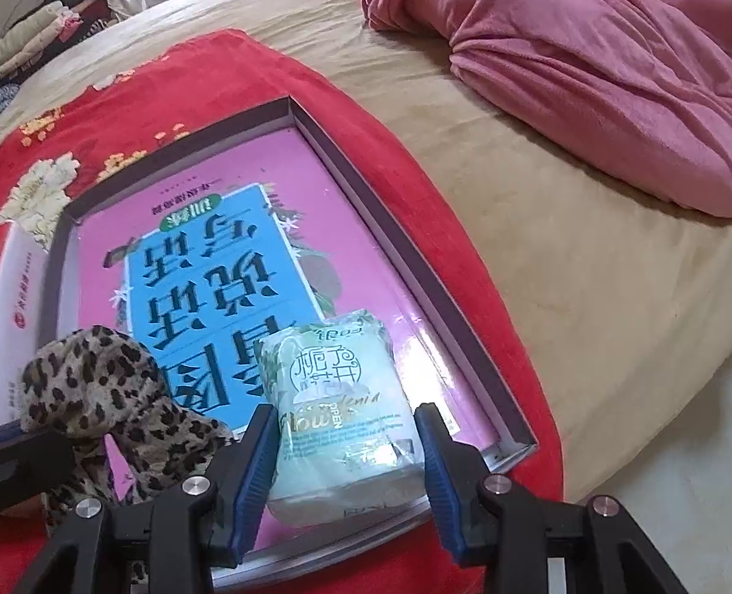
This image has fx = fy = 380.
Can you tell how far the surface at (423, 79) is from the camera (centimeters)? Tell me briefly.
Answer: 35.0 cm, roughly.
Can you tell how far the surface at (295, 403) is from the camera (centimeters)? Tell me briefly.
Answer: 11.4 cm, roughly.
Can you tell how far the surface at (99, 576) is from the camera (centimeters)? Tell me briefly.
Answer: 4.1 cm, roughly.
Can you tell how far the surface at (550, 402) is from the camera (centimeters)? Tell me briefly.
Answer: 16.9 cm, roughly.
